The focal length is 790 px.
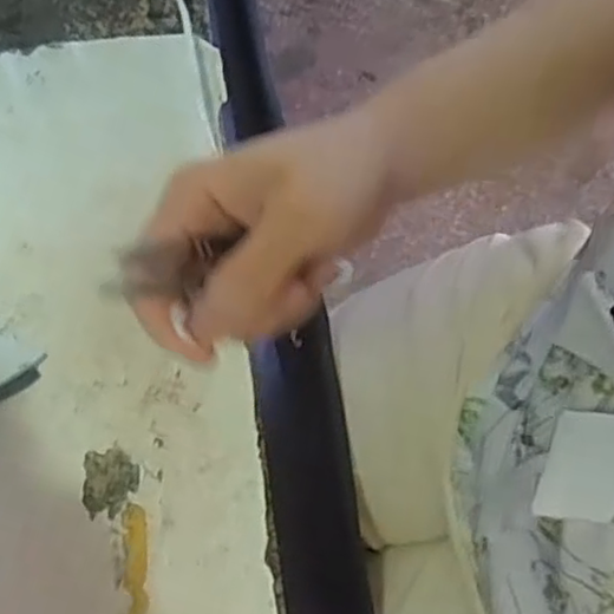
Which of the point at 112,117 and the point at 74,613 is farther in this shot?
the point at 112,117

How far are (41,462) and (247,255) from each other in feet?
0.519

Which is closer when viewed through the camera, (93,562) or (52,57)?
(93,562)

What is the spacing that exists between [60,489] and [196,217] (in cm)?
15.6

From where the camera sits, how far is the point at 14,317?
1.203 ft

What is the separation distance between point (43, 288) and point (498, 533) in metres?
0.234

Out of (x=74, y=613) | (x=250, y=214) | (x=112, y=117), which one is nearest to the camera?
(x=250, y=214)

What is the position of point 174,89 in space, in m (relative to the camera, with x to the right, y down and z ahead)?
(-0.070, -0.114, 0.399)

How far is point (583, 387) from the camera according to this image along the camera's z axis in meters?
0.306

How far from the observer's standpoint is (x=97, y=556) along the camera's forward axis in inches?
13.85

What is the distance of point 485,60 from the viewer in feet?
1.143

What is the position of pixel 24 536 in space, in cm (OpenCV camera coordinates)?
(-12.6, 10.1, 34.6)

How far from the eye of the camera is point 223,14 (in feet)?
1.866

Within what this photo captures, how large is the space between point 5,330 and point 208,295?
0.143 meters

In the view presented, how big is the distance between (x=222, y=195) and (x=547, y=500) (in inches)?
6.03

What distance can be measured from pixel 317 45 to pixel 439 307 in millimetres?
849

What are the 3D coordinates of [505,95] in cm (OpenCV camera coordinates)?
(8.5, -9.4, 35.8)

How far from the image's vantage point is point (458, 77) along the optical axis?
0.344m

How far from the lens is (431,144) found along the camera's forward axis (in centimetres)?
33.9

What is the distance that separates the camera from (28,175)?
38.5cm

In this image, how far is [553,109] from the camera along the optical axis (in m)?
0.367

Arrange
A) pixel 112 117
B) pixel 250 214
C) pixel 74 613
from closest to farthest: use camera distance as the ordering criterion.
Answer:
pixel 250 214 < pixel 74 613 < pixel 112 117

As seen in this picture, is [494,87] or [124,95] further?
[124,95]
